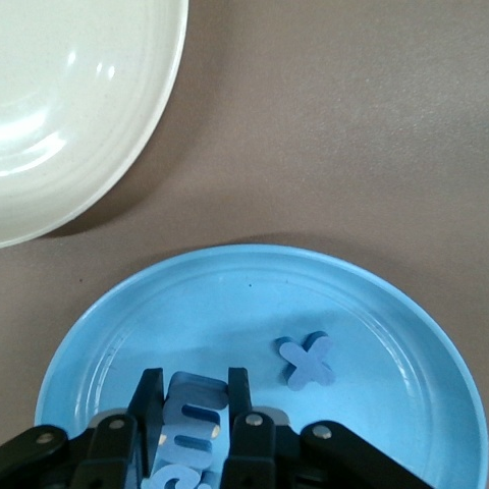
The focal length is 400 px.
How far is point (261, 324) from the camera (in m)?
0.185
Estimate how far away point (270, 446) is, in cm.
10.4
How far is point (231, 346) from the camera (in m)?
0.188
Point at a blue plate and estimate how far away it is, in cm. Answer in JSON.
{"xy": [208, 311], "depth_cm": 18.4}
